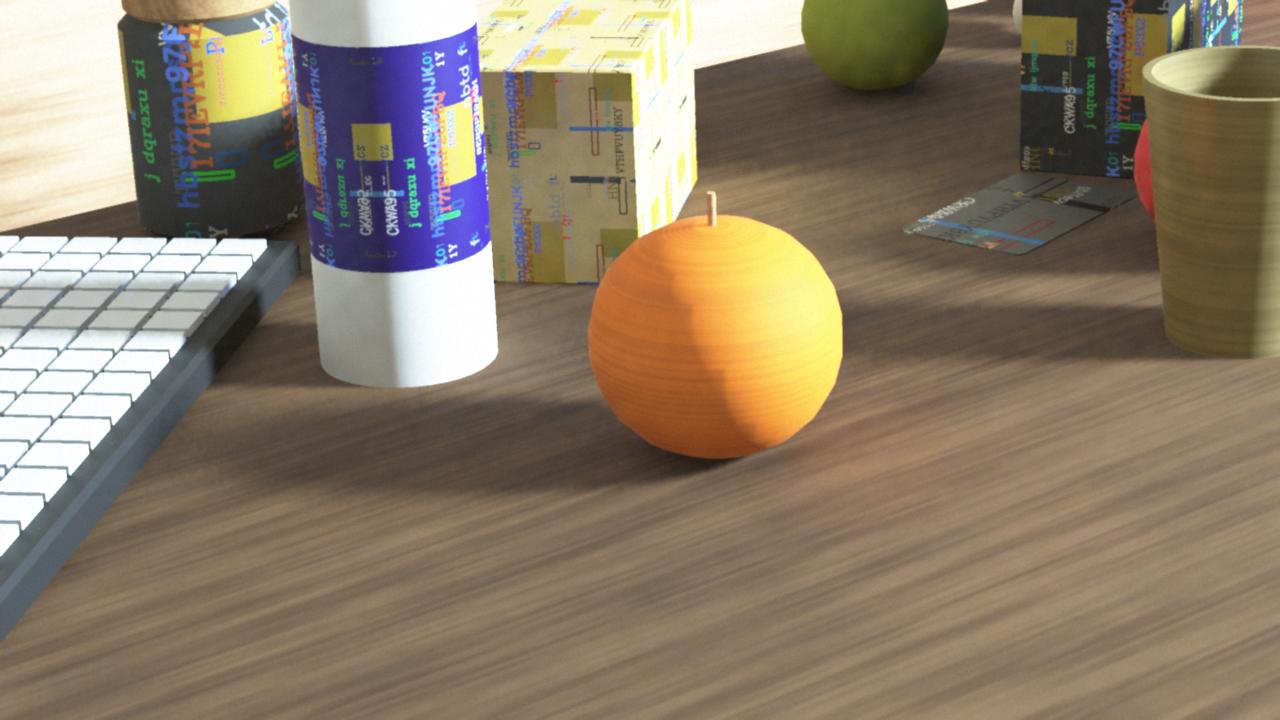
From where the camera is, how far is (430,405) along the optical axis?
2.801ft

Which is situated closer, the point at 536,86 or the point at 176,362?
the point at 176,362

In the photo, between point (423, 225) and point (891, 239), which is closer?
point (423, 225)

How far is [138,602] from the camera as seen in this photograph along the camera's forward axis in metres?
0.728

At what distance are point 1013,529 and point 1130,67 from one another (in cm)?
33.5

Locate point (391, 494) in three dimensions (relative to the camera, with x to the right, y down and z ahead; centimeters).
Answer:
(-7.4, 4.0, 78.9)

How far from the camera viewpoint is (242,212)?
100.4 centimetres

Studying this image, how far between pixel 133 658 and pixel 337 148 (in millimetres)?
211

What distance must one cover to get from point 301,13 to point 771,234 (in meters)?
0.170

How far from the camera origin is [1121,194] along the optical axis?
102.6cm

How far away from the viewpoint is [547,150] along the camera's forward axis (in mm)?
939

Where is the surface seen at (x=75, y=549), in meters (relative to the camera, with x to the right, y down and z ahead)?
(-0.162, 0.054, 0.756)

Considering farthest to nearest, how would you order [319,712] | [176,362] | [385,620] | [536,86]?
[536,86] → [176,362] → [385,620] → [319,712]

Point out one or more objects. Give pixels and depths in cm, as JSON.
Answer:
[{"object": "card", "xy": [1019, 213], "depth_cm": 101.0}]

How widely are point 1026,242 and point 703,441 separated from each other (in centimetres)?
24.3

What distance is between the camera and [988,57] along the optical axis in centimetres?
122.7

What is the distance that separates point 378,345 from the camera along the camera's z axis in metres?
0.865

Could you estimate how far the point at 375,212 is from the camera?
2.781 feet
